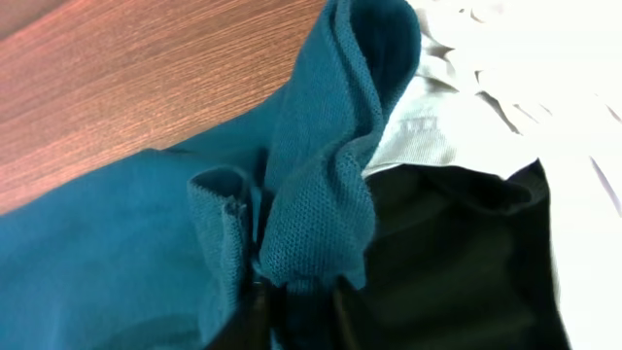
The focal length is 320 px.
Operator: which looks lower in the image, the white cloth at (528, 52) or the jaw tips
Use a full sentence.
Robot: The jaw tips are lower in the image.
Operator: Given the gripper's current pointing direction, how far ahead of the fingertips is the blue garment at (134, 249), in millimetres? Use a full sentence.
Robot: Moving straight along its axis, the tool tip reaches the level of the blue garment at (134, 249) after 96 mm.
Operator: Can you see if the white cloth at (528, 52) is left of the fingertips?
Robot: no
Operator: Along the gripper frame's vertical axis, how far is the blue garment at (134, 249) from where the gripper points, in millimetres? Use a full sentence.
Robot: The TCP, moving up or down in the gripper's own frame to center on the blue garment at (134, 249), needs to go 61 mm down.
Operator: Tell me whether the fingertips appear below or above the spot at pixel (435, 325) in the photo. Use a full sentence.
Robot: The fingertips appear above the spot at pixel (435, 325) in the photo.
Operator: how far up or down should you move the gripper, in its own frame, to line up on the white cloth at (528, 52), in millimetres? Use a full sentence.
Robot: For the arm to point straight at the white cloth at (528, 52), its up/down shift in the gripper's own frame is 63 mm up.
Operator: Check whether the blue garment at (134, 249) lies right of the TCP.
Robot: no
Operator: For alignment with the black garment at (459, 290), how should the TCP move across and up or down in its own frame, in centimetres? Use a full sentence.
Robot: The in-plane displacement from the gripper axis to the black garment at (459, 290) amounts to 7.1 cm right and 4.0 cm down.
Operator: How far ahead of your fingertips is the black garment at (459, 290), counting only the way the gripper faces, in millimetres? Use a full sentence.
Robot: Depth-wise, along the approach, the black garment at (459, 290) lies in front of the fingers by 41 mm.
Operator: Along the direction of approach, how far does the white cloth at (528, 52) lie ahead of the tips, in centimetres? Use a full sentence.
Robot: The gripper's remaining advance to be level with the white cloth at (528, 52) is 8.4 cm.
